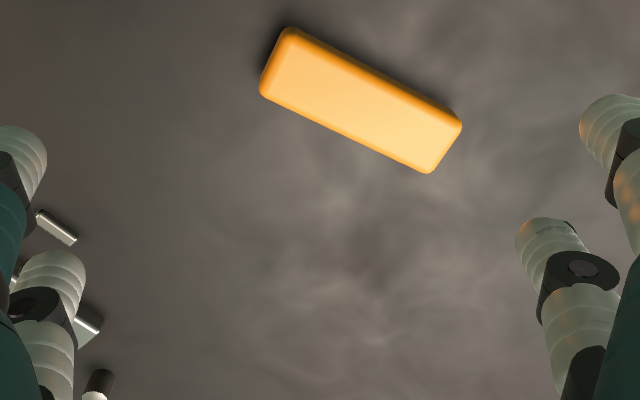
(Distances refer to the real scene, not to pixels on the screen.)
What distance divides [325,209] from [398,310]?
8.9 centimetres

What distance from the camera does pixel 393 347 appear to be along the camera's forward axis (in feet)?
1.108

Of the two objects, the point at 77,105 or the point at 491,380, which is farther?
the point at 491,380

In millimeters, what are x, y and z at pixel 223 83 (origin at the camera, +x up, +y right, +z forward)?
(55, -46, 243)

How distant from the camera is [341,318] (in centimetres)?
32.3

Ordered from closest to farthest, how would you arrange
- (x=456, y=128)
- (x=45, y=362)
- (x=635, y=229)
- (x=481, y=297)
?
(x=635, y=229) → (x=45, y=362) → (x=456, y=128) → (x=481, y=297)

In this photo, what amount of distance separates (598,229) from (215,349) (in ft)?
0.805

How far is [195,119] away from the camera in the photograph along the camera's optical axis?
251 millimetres

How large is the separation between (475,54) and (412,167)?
0.061 metres

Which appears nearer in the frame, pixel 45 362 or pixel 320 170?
pixel 45 362

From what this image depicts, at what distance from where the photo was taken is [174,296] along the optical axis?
30.7 centimetres

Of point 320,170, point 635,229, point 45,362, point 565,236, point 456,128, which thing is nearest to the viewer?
point 635,229

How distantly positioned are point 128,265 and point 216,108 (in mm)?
111

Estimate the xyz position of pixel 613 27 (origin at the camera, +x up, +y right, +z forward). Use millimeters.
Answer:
(80, 137, 238)

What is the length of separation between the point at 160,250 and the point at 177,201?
0.035 meters

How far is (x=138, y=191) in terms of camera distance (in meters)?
0.270

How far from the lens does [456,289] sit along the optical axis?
315 mm

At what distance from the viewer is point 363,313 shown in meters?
0.321

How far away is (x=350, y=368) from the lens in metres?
0.346

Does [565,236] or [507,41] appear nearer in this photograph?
[565,236]

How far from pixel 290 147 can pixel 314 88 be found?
0.044 m

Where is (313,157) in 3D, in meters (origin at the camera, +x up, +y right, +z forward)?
(0.022, -0.003, 0.265)

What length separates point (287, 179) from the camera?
0.271 m
